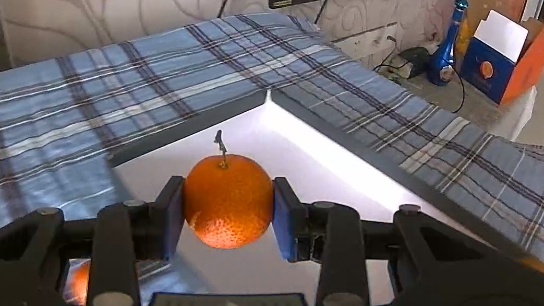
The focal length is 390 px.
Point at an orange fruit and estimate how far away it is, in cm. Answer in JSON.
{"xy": [228, 192], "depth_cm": 13.1}
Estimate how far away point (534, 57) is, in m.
1.097
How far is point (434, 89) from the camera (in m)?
1.198
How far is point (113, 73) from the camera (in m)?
0.449
